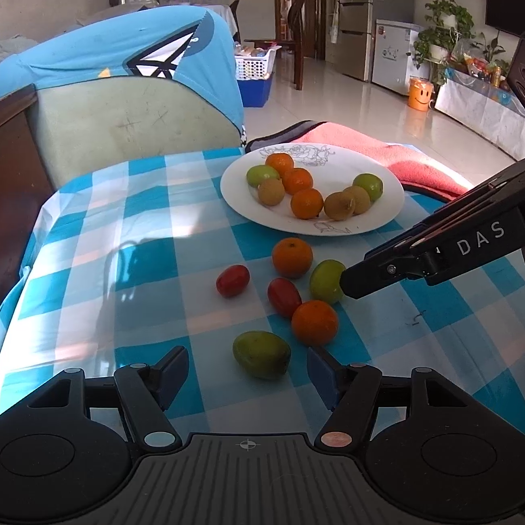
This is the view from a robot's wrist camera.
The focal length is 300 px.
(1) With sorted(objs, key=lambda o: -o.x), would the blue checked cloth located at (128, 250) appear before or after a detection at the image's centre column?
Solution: after
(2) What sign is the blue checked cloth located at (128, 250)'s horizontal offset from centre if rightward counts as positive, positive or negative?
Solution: negative
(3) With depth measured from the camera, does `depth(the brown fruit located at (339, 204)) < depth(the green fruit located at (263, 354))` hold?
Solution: no
